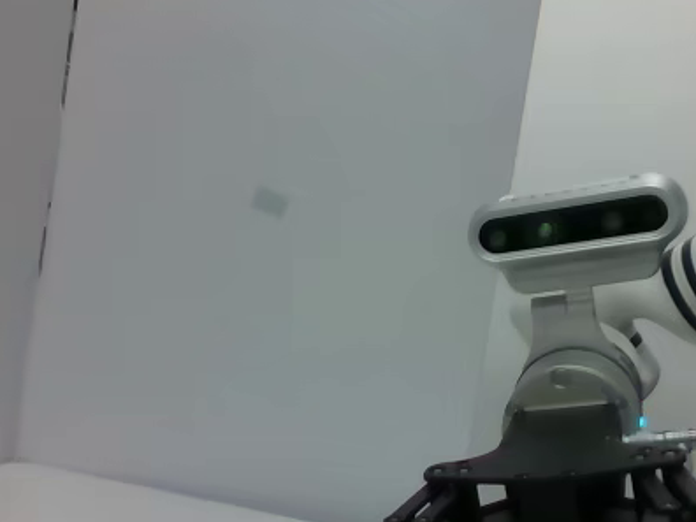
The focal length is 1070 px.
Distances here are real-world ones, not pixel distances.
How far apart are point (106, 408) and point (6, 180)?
22.4 cm

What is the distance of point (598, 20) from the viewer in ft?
6.01

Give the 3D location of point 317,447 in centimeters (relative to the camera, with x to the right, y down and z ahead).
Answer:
(-2.7, 16.2, 92.5)

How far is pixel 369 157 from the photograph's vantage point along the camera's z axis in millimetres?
911

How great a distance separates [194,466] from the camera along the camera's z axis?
947mm

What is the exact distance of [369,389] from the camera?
0.92m

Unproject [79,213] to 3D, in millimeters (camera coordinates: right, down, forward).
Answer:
(-242, -43, 960)

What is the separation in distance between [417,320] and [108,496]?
303mm

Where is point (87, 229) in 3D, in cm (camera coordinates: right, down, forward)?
(-23.5, -2.9, 96.0)

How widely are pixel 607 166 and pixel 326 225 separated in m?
1.04

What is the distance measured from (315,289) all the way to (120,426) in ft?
0.72

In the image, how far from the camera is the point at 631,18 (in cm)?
182.3

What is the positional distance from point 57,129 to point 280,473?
0.37 meters

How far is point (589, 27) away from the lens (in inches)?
72.26

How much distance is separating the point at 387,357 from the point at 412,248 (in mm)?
95

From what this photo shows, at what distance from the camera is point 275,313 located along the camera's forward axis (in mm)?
930

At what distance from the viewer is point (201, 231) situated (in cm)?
94.0

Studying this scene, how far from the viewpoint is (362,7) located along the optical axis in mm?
907
